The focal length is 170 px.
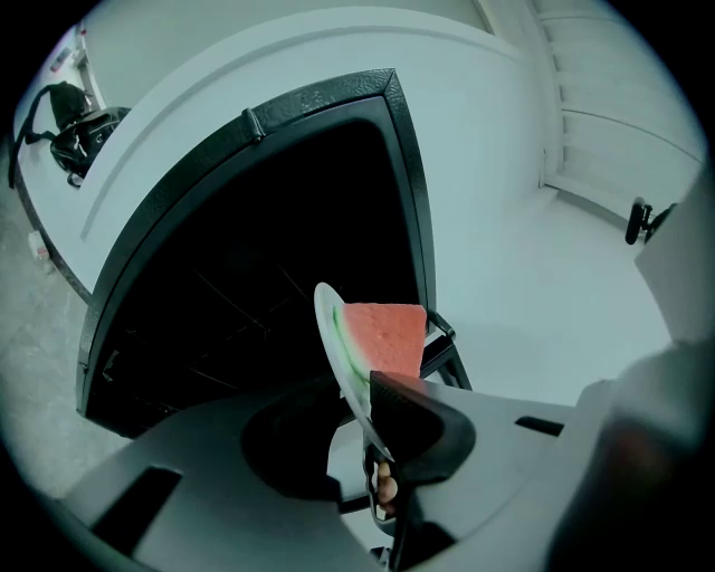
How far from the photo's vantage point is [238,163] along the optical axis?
0.282 feet

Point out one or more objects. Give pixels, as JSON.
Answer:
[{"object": "plate", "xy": [332, 330]}, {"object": "watermelon", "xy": [387, 336]}]

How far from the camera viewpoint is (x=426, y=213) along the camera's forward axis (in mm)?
168

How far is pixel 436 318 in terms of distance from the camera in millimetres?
295

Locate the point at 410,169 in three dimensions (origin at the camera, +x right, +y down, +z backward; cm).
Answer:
(5.1, -11.0, -13.2)

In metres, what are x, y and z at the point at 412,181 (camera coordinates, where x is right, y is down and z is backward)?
(0.055, -0.102, -0.140)

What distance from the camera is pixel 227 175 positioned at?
0.291 feet

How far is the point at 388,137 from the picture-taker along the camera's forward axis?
108 millimetres

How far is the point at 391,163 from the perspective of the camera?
126 mm

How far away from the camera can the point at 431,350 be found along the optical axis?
289 millimetres

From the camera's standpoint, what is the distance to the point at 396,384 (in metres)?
0.08
